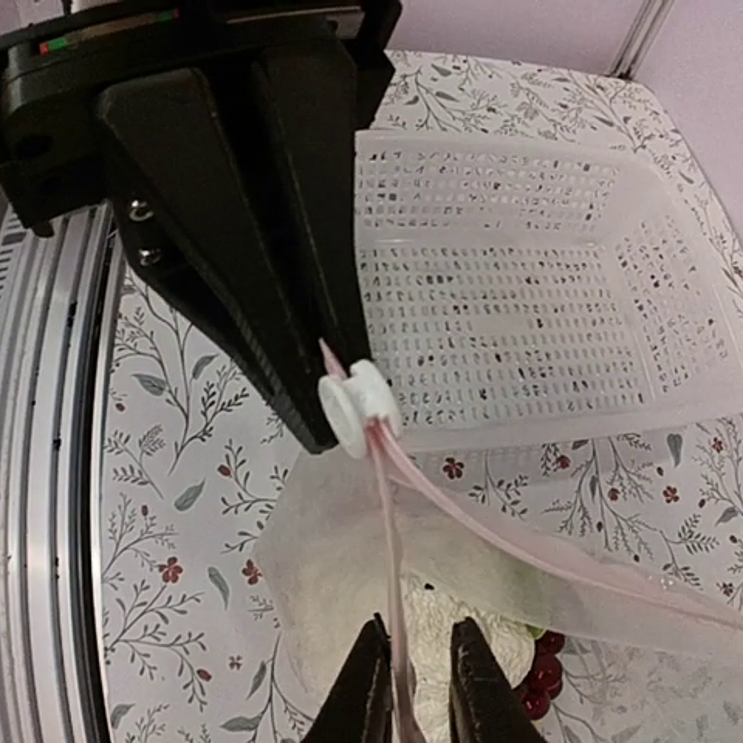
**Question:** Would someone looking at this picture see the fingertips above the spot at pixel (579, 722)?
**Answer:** yes

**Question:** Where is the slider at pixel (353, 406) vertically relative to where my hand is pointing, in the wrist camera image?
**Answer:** 42 mm up

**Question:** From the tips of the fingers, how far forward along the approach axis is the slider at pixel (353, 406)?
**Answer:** 18 mm

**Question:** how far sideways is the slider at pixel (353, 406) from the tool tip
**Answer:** 11 mm left

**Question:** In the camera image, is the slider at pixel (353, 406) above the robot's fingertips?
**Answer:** yes

